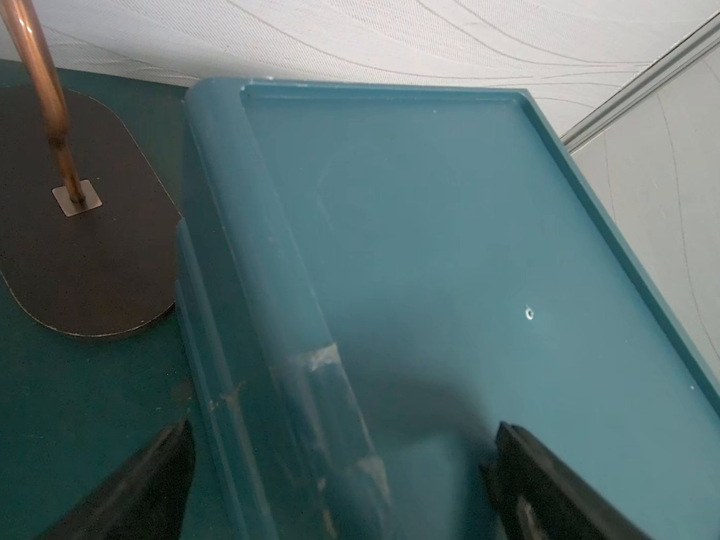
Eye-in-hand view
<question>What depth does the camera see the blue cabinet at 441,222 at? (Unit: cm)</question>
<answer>12.6 cm</answer>
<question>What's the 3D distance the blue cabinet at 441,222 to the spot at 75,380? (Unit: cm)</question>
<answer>26.0 cm</answer>
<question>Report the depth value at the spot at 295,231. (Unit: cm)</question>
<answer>9.5 cm</answer>
